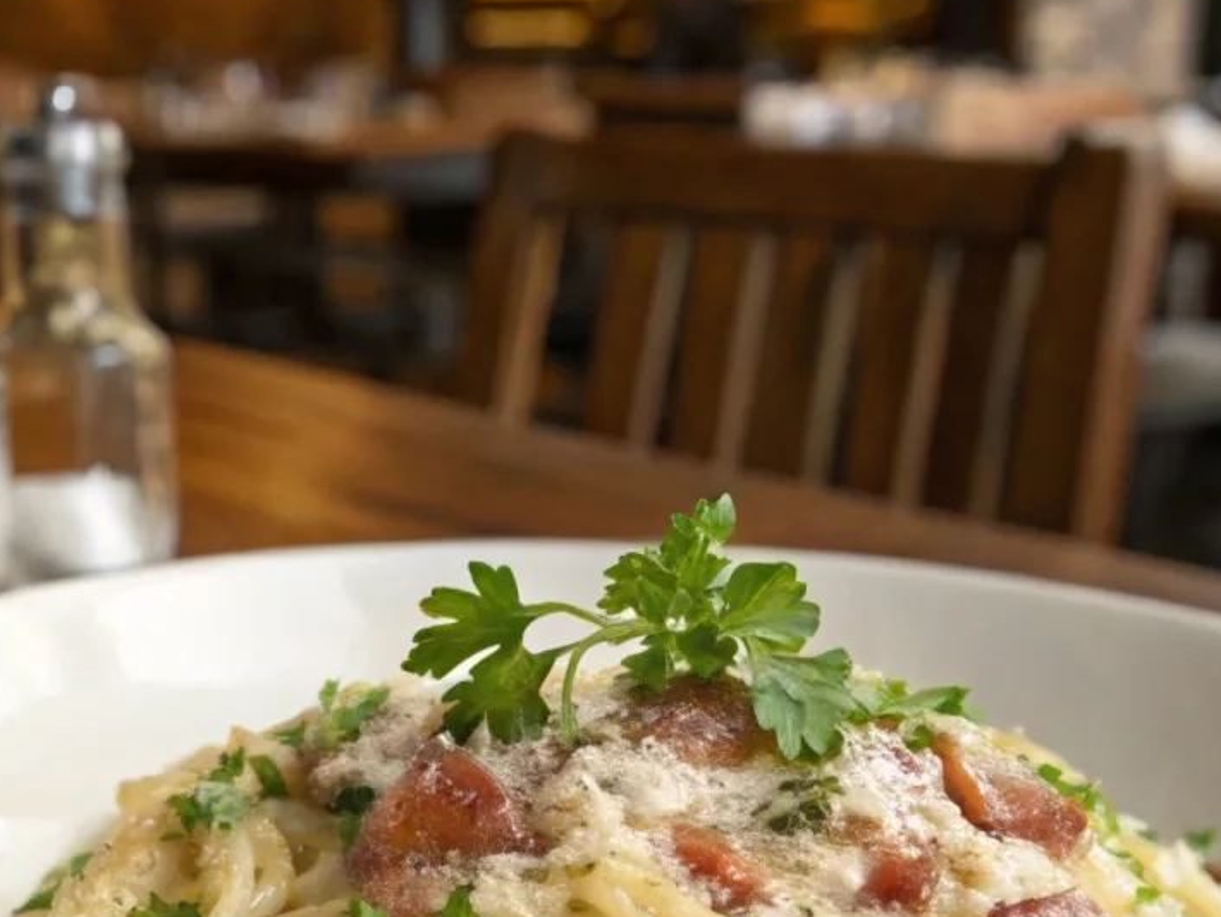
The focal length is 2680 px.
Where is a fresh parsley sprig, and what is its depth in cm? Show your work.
Location: (664, 639)
Edge pixels: (420, 632), (958, 689)
Apparent size = √((958 - 420)² + (689 - 632)²) = 541 px
True size ≈ 7.1 cm
Distance = focal length · true size / apparent size = 2680 · 7.1 / 541 = 35.2 cm
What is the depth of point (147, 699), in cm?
45.8
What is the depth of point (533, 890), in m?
0.33
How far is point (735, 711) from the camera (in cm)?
34.8
